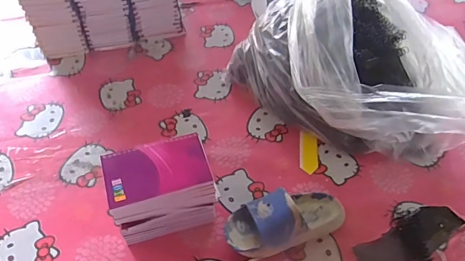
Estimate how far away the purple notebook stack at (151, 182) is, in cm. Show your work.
Edge pixels: (107, 211), (214, 183)
Physical size across the line of sight: about 15.3 cm
Size in pixels = sqrt((214 - 107)^2 + (211 - 183)^2) = 111 px
Focal length: about 390 px
Distance from the camera = focal length * physical size / size in pixels = 390 * 15.3 / 111 = 53.8 cm
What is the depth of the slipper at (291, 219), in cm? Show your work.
Edge pixels: (226, 241), (337, 199)
Physical size across the line of sight: about 16.6 cm
Size in pixels = sqrt((337 - 226)^2 + (241 - 199)^2) = 119 px
Distance from the camera = focal length * physical size / size in pixels = 390 * 16.6 / 119 = 54.4 cm
